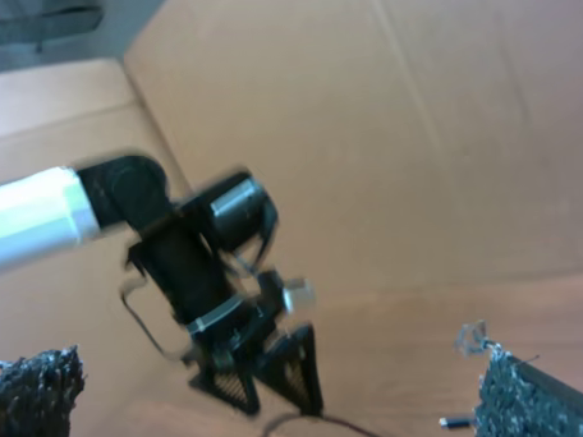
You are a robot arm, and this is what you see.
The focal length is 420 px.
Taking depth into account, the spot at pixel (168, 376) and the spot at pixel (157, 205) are 0.793 m apart.
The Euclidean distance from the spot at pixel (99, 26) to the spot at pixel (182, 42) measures 1.627 m.
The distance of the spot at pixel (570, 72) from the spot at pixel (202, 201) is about 0.495 m.
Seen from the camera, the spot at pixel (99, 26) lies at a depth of 2.159 m.
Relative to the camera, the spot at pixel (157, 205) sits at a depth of 0.340 m.
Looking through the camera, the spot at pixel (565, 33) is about 0.517 m away.
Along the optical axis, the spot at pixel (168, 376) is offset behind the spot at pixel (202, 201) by 0.637 m.
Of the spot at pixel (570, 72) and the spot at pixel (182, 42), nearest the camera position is the spot at pixel (570, 72).
